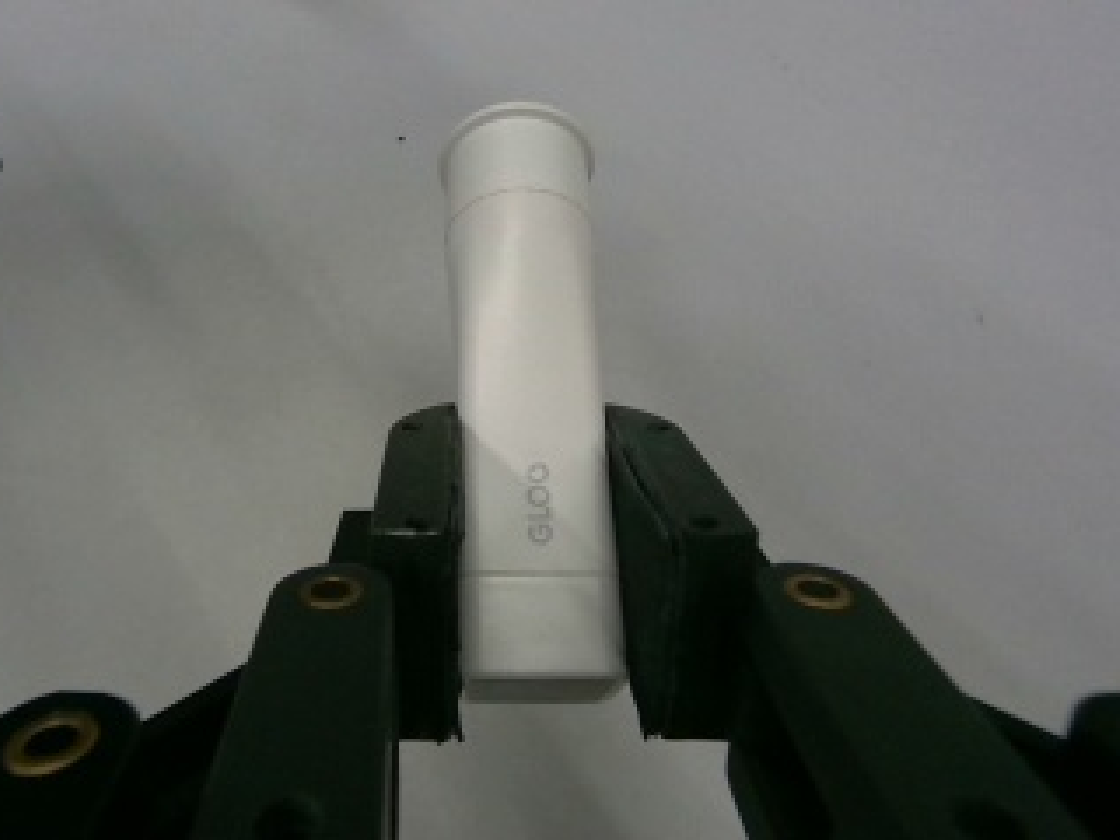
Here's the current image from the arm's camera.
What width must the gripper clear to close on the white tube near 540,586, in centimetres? Something like 1.6 centimetres.
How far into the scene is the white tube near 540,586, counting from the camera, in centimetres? 7.9 centimetres from the camera.
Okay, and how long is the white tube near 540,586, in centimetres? About 7.3 centimetres.
